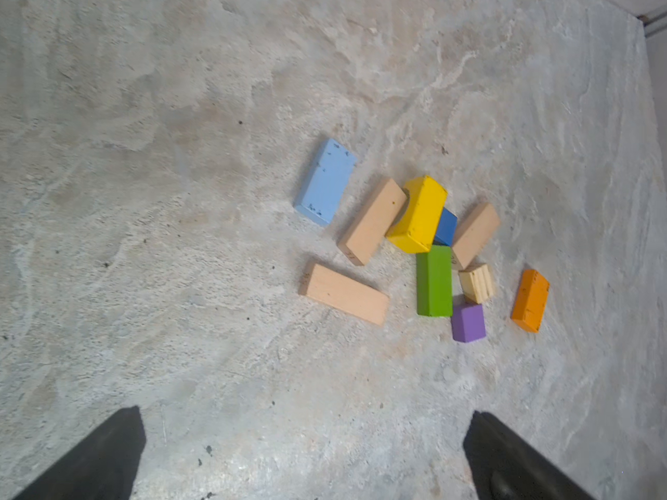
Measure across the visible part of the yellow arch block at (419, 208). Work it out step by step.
Real span ≈ 6.5 cm
Edges: (404, 251), (431, 178)
Apparent span = √((431 - 404)² + (251 - 178)²) = 78 px
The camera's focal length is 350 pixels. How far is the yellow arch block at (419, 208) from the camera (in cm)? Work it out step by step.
Depth = focal length × real span / apparent span = 350 × 6.5 / 78 = 29.2 cm
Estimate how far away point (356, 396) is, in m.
0.285
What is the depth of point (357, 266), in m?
0.299
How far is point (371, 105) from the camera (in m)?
0.323
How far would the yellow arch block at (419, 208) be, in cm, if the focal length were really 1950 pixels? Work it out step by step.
Depth = focal length × real span / apparent span = 1950 × 6.5 / 78 = 162.5 cm
